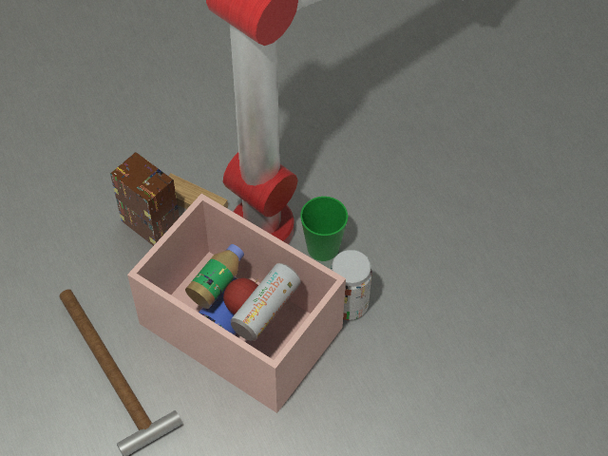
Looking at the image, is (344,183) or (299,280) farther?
(344,183)

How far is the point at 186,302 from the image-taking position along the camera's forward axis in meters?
2.005

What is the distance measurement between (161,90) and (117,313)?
0.521 meters

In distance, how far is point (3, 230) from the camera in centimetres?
209.1

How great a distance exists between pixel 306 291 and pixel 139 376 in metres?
0.324

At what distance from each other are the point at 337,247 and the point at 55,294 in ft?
1.697

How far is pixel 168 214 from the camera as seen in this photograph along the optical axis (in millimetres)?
2028

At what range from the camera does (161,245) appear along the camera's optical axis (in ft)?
6.146

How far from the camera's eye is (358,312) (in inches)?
77.43

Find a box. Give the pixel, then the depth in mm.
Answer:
(144, 198), 1946 mm

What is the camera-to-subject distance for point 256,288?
187.5 cm

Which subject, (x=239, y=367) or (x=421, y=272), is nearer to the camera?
(x=239, y=367)

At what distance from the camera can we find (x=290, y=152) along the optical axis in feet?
7.201

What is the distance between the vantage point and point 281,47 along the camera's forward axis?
7.702 feet

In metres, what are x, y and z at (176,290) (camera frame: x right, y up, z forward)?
(-0.231, -0.113, 2.019)

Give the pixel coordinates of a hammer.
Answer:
(119, 384)

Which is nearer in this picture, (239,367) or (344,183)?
(239,367)

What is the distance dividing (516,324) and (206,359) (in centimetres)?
55.3

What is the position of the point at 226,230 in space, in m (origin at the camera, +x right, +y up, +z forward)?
(-0.135, -0.004, 1.953)
